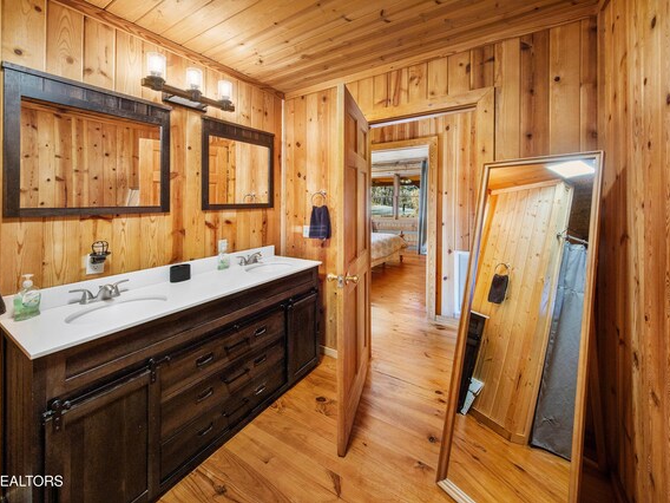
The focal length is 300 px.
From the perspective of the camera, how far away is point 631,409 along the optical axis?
1292 mm

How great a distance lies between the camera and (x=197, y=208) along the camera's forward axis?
7.35 feet

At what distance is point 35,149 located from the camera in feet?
4.85

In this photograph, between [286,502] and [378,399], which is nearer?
[286,502]

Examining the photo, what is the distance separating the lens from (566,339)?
1367mm

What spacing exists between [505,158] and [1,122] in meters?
2.67

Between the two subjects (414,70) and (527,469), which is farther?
(414,70)

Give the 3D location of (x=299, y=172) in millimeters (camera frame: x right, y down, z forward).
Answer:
(-346, -756, 2898)

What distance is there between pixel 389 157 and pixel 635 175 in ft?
20.6

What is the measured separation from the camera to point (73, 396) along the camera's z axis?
1.12 m

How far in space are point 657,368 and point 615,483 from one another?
835mm

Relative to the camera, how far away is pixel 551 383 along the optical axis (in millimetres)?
1399

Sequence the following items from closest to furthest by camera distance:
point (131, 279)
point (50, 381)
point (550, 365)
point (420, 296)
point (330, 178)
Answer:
point (50, 381) < point (550, 365) < point (131, 279) < point (330, 178) < point (420, 296)

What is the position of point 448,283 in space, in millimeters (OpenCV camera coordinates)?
(1373, 391, 3636)

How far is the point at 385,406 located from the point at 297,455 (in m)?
0.72

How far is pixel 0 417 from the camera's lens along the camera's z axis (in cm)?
135

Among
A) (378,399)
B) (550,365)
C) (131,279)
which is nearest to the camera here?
(550,365)

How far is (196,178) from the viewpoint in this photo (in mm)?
2225

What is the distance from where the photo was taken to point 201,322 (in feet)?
5.21

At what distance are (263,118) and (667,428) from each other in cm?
308

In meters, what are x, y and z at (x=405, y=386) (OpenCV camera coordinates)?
(0.55, 1.06, 2.37)

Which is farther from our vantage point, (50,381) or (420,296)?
(420,296)

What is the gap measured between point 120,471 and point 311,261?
179cm
